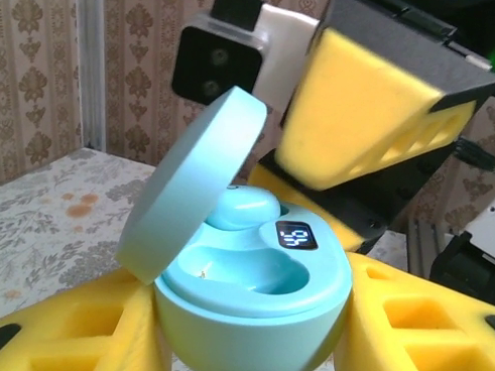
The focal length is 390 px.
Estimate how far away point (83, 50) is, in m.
0.876
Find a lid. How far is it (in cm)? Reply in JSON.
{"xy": [180, 195], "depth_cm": 6.8}
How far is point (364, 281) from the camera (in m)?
0.080
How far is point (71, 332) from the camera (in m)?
0.069
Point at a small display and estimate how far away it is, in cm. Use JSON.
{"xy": [294, 233], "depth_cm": 9.0}
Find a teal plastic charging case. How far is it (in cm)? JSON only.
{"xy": [250, 272], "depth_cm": 8.3}
